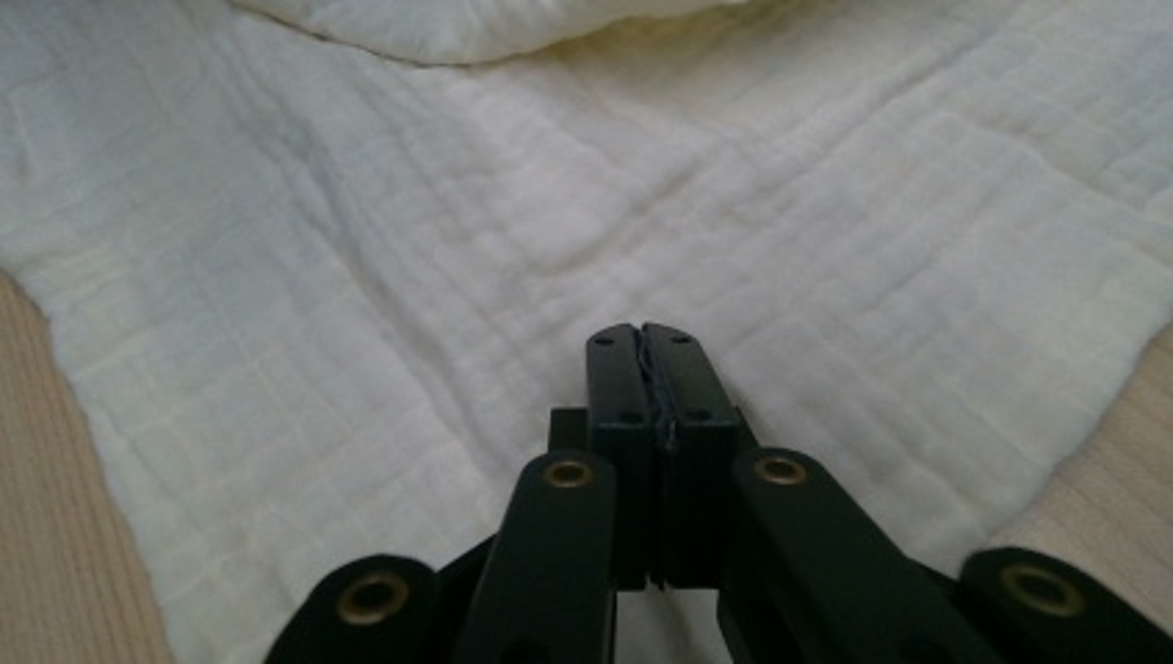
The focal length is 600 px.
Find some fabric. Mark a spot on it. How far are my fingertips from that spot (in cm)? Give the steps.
Where the fingertips would meet: pixel (633, 366), depth ≈ 11.2 cm
Fabric: pixel (330, 236), depth ≈ 13.5 cm
Forward = object depth - fingertip depth = 13.5 - 11.2 = 2.3 cm
Right of the fingertips ≈ -6.6 cm
Down from the fingertips ≈ -2.8 cm
Distance = sqrt(forward^2 + right^2 + down^2) = sqrt(2.3^2 + (-6.6)^2 + (-2.8)^2) = 7.5 cm
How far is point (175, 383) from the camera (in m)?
0.123
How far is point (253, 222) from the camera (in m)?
0.138
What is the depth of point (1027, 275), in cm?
11.7
